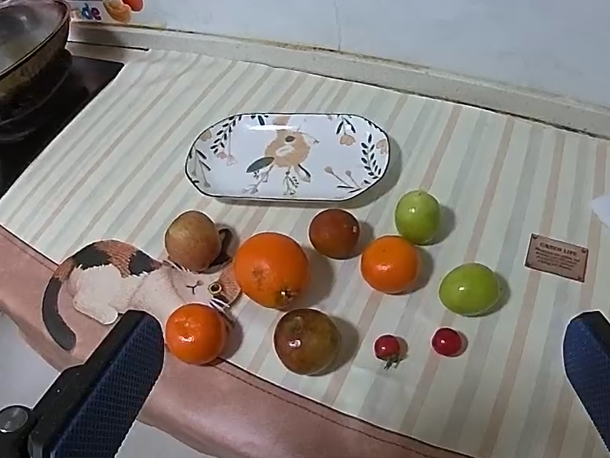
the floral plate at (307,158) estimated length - 28.1 cm.
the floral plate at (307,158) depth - 65.9 cm.
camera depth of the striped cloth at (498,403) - 42.8 cm.
